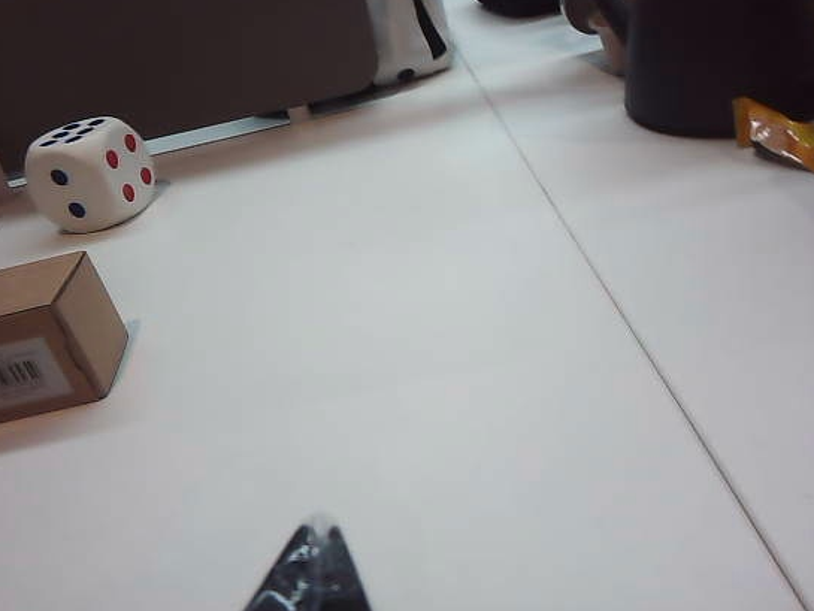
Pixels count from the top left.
Would moving the gripper 10 cm in its pointing direction leave it still before the box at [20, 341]? Return JSON.
=> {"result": true}
Tell me which way, left or right, the TCP should go for the box. Return JSON.
=> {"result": "left"}
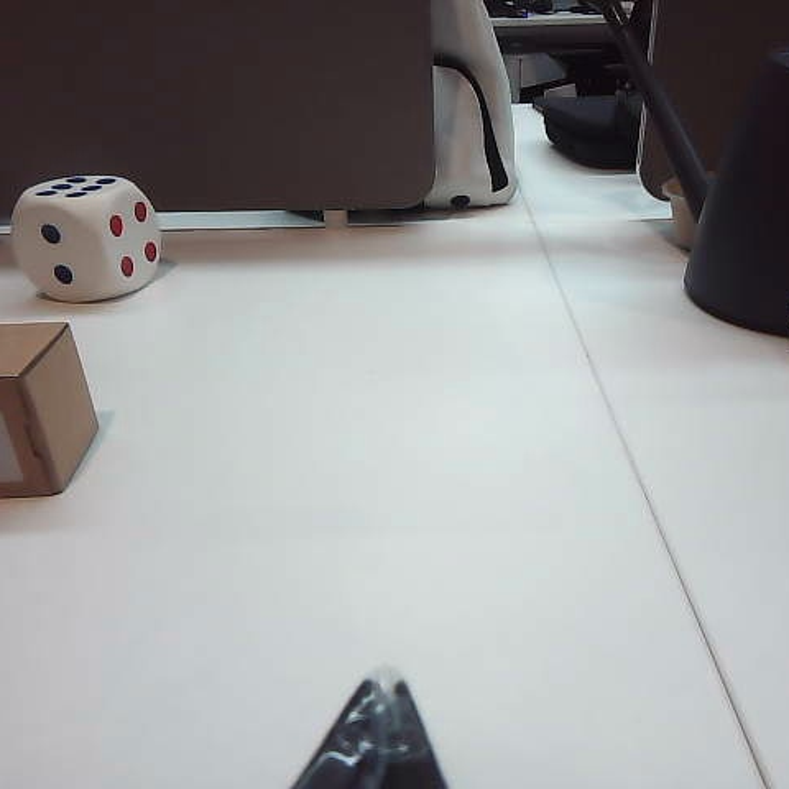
Would moving the gripper 13 cm in its pointing direction leave it still before the box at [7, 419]? Return JSON.
=> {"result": true}
Tell me which way, left or right, the TCP should go for the box. Return JSON.
=> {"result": "left"}
